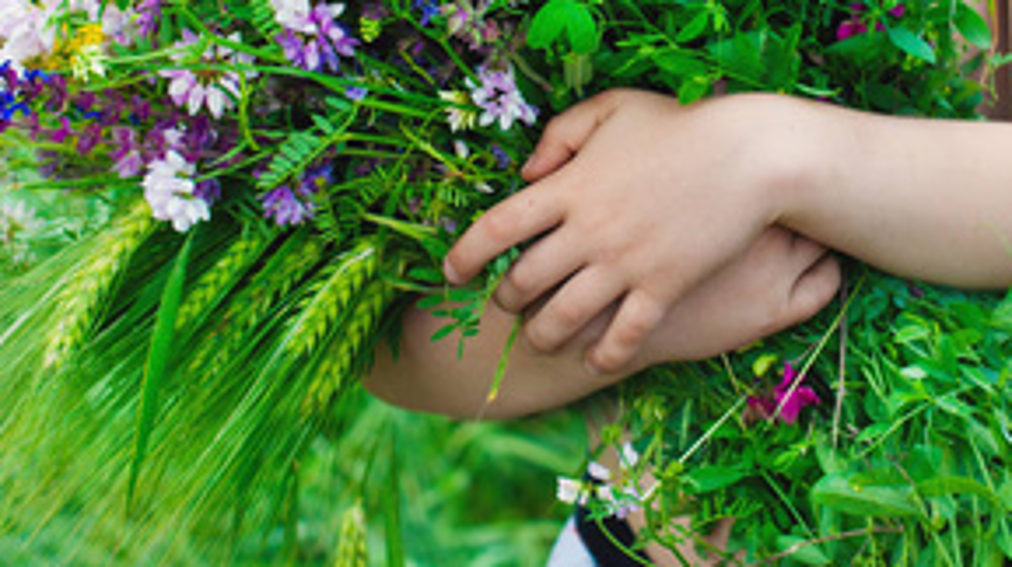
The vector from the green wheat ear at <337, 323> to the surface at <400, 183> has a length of 5.8 centimetres.
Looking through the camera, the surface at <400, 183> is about 76.0 centimetres away.
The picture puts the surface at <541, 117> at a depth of 79.4 centimetres.
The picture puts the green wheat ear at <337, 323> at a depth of 76.6 centimetres.
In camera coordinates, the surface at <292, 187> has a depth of 74.7 centimetres.
